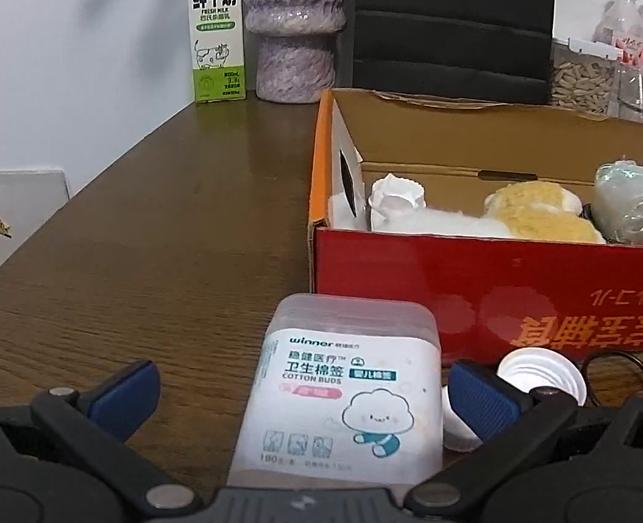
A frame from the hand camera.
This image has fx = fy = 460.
What's the camera's distance to pixel (325,46) (millimetres)?
Answer: The camera sees pixel (325,46) at a depth of 564 mm.
What's the camera's distance to pixel (220,8) (millimetres)?
Answer: The camera sees pixel (220,8) at a depth of 543 mm.
What's the camera's distance to pixel (19,318) (millimetres)?
Answer: The camera sees pixel (19,318) at a depth of 228 mm.
What's the camera's distance to pixel (614,112) (millimetres)?
Answer: The camera sees pixel (614,112) at a depth of 532 mm.
What's the camera's distance to pixel (41,251) (millimetres)?
Answer: The camera sees pixel (41,251) at a depth of 289 mm.
